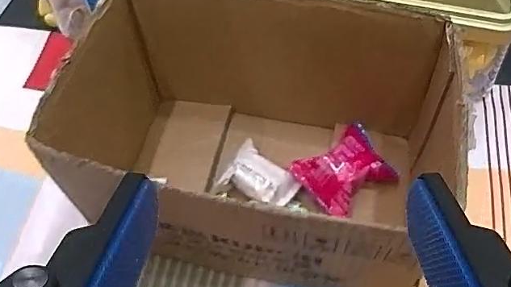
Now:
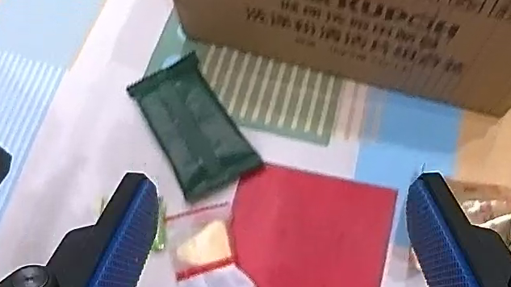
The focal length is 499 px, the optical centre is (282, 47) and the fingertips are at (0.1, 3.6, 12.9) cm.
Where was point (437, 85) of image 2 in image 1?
[326, 286]
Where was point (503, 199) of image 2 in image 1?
out of view
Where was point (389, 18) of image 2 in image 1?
[260, 251]
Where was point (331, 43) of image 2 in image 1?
[221, 259]
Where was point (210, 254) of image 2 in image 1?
out of view
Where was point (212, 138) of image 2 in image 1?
out of view
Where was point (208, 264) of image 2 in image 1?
out of view
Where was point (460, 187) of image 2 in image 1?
out of view
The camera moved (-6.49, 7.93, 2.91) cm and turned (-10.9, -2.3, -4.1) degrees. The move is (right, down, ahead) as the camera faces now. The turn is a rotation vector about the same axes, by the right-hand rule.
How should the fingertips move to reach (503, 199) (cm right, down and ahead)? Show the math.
In image 1: out of view, so can't triangulate
Depth by eye: about 25.5 cm
Right of the camera: about 12.6 cm
Down from the camera: about 8.7 cm
Offset = (right, down, depth) - fingertips = (12.6, 8.7, 25.5) - (0.1, 3.6, 12.9) = (12.5, 5.1, 12.6) cm
Would the fingertips close on that exact spot? no
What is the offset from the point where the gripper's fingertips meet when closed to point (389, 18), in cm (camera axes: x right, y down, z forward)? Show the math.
In image 1: (260, 251)
Lens distortion: too large to triangulate
Depth by eye: about 26.1 cm
Right of the camera = (x - centre x) * depth / focal length = (389 - 282) * 26.1 / 499 = 5.6 cm
Down from the camera = (y - centre y) * depth / focal length = (18 - 47) * 26.1 / 499 = -1.5 cm
Offset = (right, down, depth) - fingertips = (5.6, -1.5, 26.1) - (0.1, 3.6, 12.9) = (5.5, -5.1, 13.2) cm
Would the fingertips close on that exact spot? no
